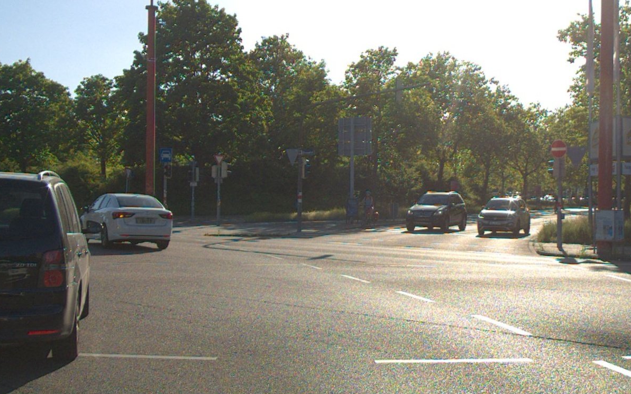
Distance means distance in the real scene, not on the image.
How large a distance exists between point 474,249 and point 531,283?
10884mm

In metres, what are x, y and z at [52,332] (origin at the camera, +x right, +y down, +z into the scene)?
(-1.98, 0.98, 6.54)

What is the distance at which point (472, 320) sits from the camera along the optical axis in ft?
32.0

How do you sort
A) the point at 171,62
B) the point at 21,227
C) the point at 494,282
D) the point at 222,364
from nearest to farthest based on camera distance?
1. the point at 21,227
2. the point at 222,364
3. the point at 494,282
4. the point at 171,62

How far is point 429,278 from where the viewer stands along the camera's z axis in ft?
48.8

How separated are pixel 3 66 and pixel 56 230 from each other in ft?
224

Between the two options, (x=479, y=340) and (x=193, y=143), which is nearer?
(x=479, y=340)

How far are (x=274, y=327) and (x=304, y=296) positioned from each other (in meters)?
2.64

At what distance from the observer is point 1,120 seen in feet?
219

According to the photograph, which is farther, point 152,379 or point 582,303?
point 582,303

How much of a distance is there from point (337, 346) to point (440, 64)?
66.9 m

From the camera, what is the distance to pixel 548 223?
109 feet

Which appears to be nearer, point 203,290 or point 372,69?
point 203,290

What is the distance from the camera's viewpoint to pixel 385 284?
13.8m

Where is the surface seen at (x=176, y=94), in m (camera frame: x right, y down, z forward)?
(-8.77, -6.21, 54.43)

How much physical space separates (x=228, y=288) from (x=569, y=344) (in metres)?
6.03

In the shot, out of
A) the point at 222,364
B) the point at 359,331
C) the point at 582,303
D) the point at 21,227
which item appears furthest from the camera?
the point at 582,303

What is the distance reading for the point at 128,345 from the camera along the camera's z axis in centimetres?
818

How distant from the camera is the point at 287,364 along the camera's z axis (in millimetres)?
7328

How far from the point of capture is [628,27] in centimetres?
3908

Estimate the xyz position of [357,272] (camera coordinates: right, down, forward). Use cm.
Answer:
(79, 134, 1583)

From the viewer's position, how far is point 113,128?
5988cm

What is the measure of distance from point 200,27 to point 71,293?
5165cm
